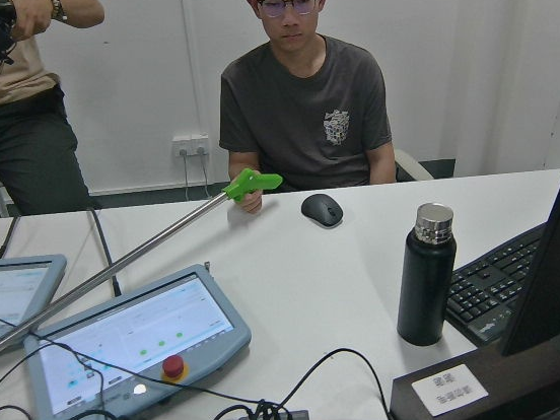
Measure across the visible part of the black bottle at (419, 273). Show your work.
True size ~ 6.6 cm
Edge pixels: (403, 271), (450, 277)
Apparent size = sqrt((450 - 403)**2 + (277 - 271)**2) = 47 px
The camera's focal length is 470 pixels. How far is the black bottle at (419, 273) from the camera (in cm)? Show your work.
Depth = focal length * true size / apparent size = 470 * 6.6 / 47 = 66.0 cm
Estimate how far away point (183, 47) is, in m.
2.120
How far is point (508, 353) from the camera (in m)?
0.537
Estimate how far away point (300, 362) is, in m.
0.701
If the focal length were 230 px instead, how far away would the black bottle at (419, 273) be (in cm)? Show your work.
Depth = focal length * true size / apparent size = 230 * 6.6 / 47 = 32.3 cm
